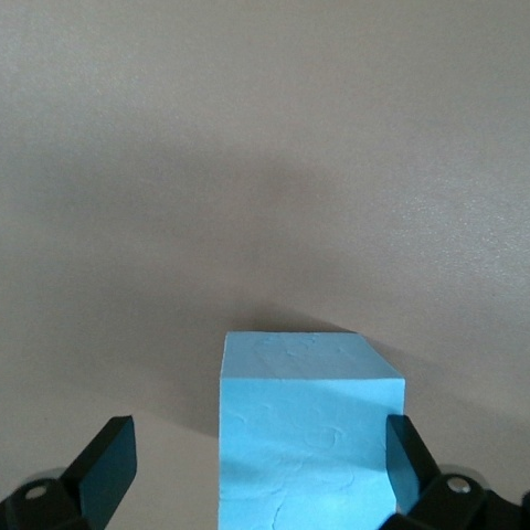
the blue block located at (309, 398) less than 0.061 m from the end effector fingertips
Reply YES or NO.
YES
